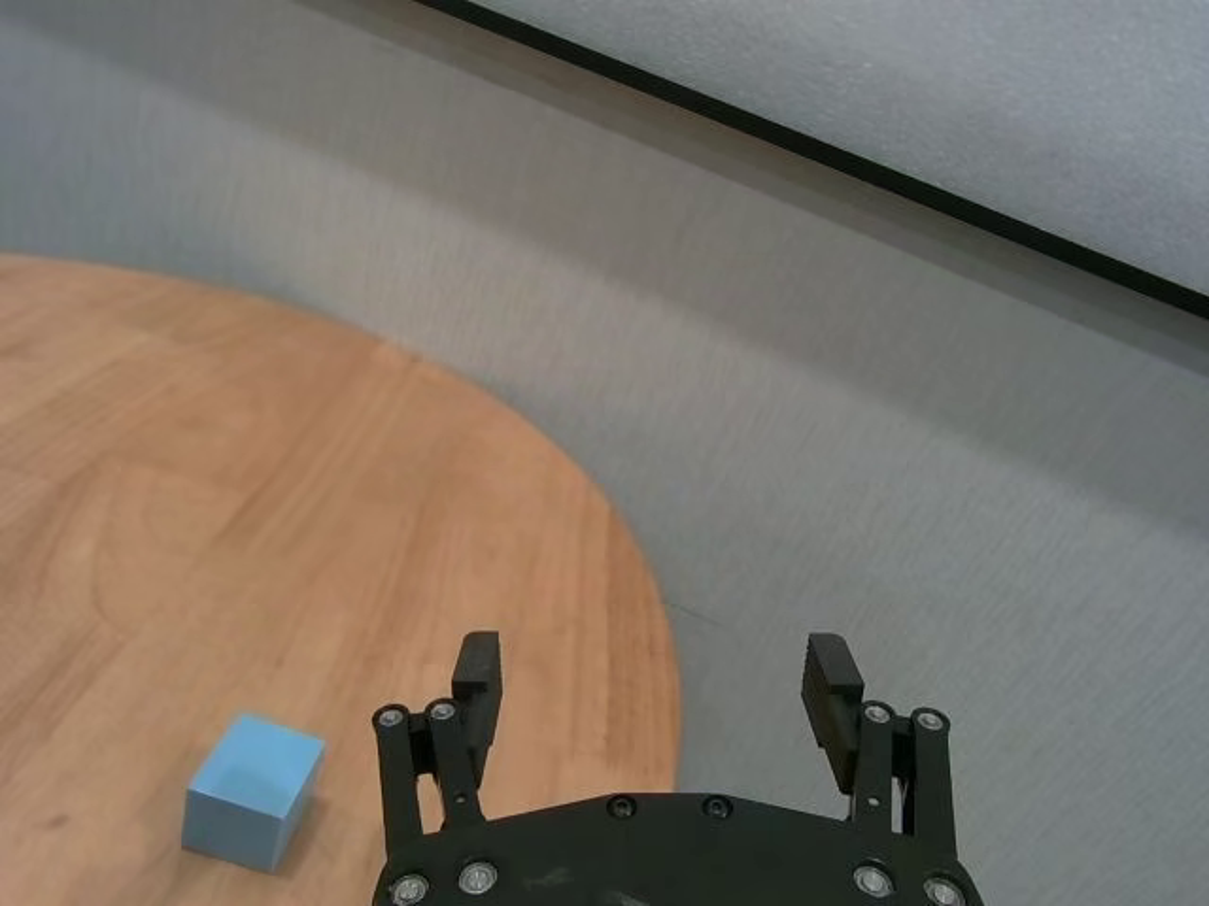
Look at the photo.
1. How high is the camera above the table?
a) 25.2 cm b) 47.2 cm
a
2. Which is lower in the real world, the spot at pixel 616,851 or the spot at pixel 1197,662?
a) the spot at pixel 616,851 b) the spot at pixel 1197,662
b
